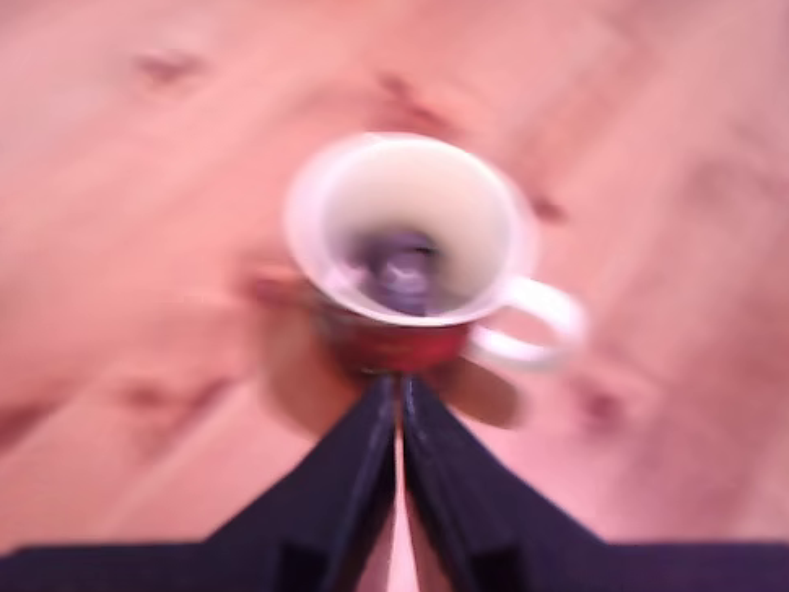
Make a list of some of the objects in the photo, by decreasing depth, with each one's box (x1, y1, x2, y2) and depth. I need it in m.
1. dark purple object: [358, 229, 439, 316]; 0.309 m
2. white mug: [285, 133, 586, 372]; 0.300 m

